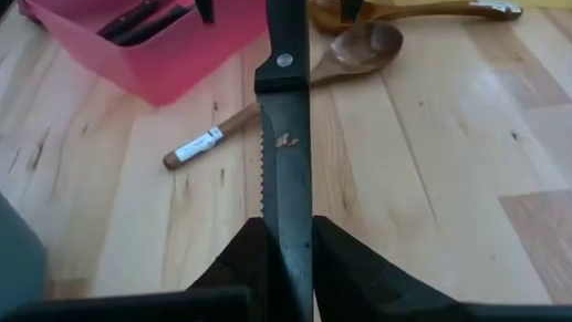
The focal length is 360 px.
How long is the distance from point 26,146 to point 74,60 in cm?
12.0

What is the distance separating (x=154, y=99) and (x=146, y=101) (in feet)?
0.046

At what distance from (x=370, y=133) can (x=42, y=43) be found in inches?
15.49

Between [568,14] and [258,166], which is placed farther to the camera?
[568,14]

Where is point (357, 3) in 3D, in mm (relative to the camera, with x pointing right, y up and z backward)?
(29, 64, -148)

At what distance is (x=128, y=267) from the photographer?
0.222 meters

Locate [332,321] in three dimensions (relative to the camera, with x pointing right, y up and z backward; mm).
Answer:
(11, -38, -84)

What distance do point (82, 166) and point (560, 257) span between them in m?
0.333

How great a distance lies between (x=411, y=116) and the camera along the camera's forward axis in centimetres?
28.7

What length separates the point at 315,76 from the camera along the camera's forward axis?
1.034 ft

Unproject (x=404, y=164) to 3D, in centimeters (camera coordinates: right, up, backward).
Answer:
(8.4, -0.3, -25.9)

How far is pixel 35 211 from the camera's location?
255mm

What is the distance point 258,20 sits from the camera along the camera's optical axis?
1.190 ft

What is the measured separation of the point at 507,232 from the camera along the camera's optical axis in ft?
0.724

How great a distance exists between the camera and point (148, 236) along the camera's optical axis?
236 millimetres

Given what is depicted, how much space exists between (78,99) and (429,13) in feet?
1.165

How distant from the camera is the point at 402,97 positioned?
0.302 metres

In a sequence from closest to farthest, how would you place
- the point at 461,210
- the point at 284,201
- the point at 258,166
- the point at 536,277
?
the point at 284,201 → the point at 536,277 → the point at 461,210 → the point at 258,166

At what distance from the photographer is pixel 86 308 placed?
34mm

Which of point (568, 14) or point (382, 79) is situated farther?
point (568, 14)

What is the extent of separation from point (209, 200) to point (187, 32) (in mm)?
144

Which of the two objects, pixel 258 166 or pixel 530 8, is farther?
pixel 530 8

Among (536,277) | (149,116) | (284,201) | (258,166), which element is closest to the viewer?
(284,201)
